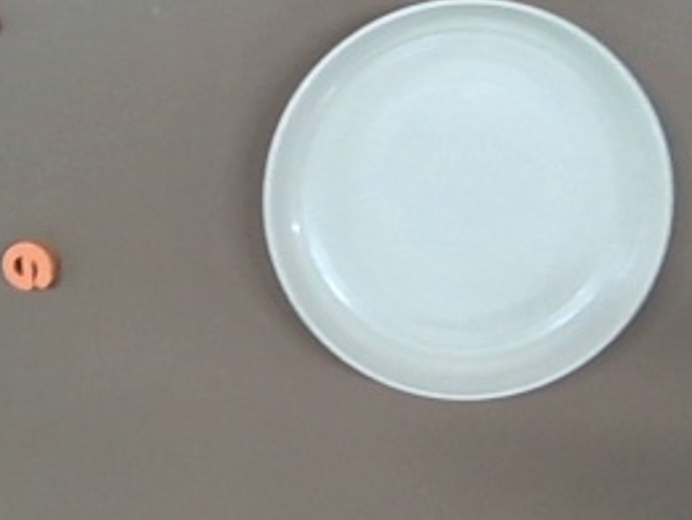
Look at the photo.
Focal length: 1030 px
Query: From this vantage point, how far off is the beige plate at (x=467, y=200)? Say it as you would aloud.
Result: twenty inches
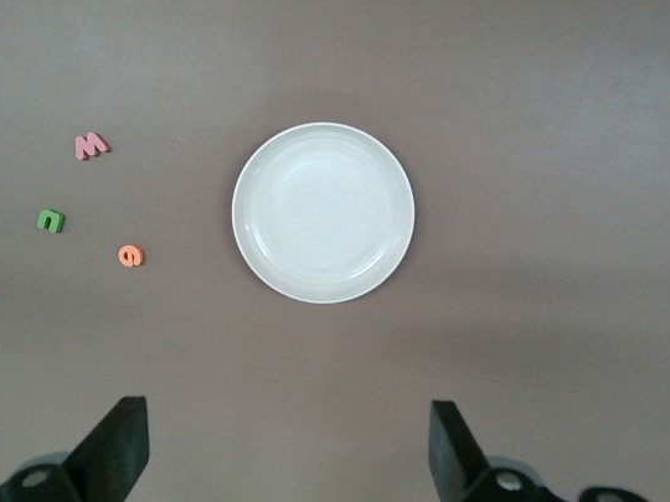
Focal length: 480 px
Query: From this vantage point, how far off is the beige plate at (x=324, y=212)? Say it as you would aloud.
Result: twenty-one inches
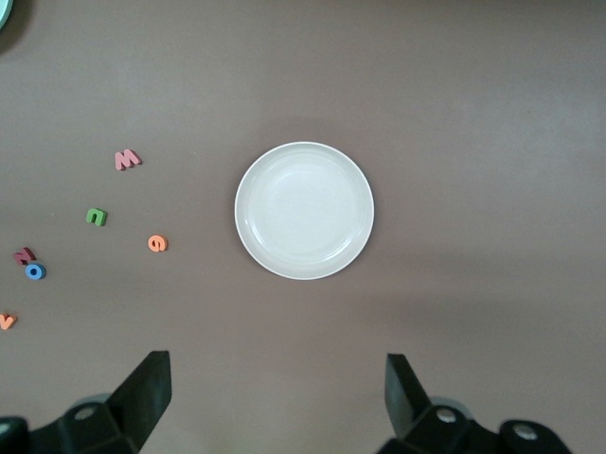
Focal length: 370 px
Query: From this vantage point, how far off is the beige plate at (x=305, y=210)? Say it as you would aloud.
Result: twenty-one inches
